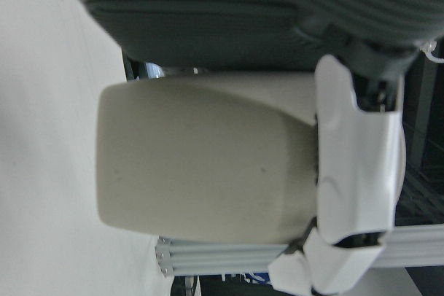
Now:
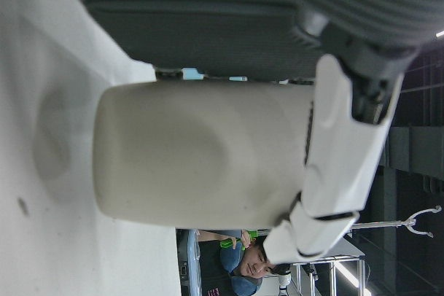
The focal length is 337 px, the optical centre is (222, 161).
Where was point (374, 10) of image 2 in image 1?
on the gripper
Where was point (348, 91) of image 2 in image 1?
moved
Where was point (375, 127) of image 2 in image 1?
moved
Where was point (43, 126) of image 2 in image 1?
out of view
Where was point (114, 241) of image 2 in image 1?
out of view
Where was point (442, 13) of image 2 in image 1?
on the gripper
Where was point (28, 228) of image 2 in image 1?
out of view
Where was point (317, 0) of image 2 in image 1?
on the gripper
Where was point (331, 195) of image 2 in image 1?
moved
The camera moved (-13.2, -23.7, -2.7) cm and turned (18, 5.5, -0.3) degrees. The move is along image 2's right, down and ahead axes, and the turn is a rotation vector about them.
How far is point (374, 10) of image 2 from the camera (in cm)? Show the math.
In image 1: it moves with the camera, so can't triangulate
Estimated depth ≈ 5.5 cm
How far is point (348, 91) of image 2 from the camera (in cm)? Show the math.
In image 1: it moved, so can't triangulate
Estimated depth ≈ 7.3 cm
